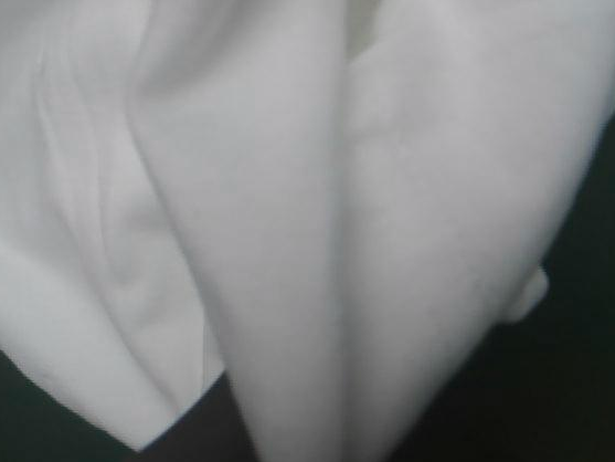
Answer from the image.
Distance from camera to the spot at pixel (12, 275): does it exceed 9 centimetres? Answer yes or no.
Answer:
yes
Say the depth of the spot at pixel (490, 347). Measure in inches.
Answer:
4.5 inches
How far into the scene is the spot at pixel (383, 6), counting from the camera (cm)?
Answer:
10.8 centimetres
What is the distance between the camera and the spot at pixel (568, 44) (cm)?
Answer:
9.4 centimetres
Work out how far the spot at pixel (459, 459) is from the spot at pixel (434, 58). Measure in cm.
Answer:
7.2 centimetres
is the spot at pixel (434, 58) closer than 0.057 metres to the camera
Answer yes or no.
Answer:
no
